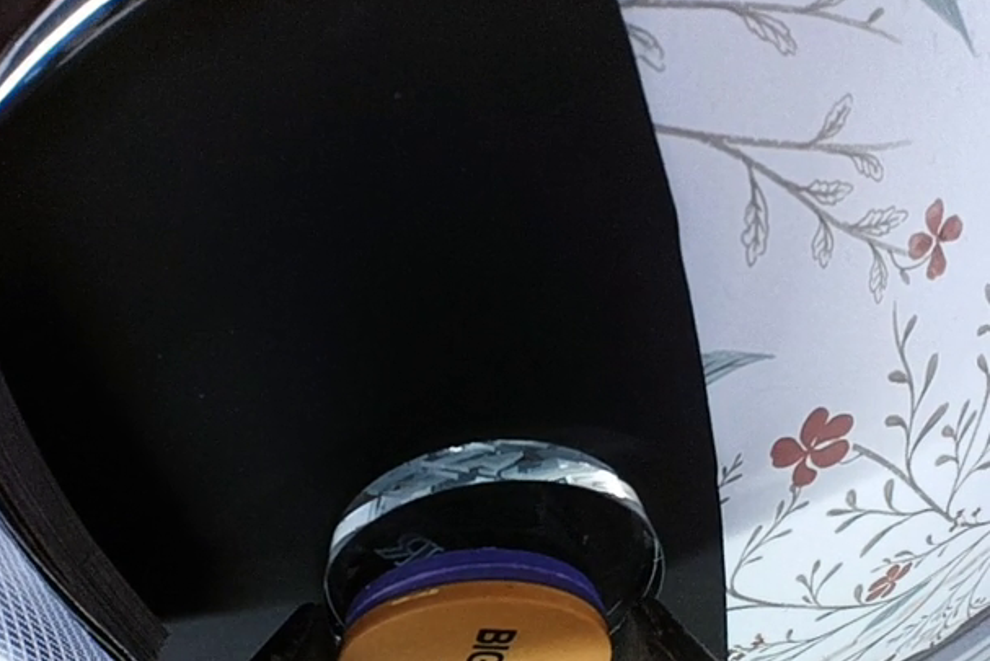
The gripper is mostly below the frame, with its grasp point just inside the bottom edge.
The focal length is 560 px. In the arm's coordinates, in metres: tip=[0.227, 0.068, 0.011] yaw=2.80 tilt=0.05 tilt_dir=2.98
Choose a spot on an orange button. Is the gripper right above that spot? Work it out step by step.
Orange button: pixel (470, 658)
Where the gripper would land: (478, 628)
Gap right in the image ≈ -0.002 m
Gap up in the image ≈ 0.009 m (measured parallel to the ground, though from here the point appears below the landing spot)
Image right, in the arm's axes = (cos(yaw), sin(yaw)) = (cos(2.80), sin(2.80)) = (-0.942, 0.335)
Image up, in the arm's axes = (-sin(yaw), cos(yaw)) = (-0.335, -0.942)
Move = gap right * image right + gap up * image up = -0.002 * (-0.942, 0.335) + 0.009 * (-0.335, -0.942) = (-0.001, -0.009) m
Goal = tip + move = (0.227, 0.068) + (-0.001, -0.009) = (0.226, 0.059) m
Distance to move = sqrt((-0.001)^2 + (-0.009)^2) = 0.009 m
Lined up (within 0.02 m)? 0.009 < 0.02, so yes
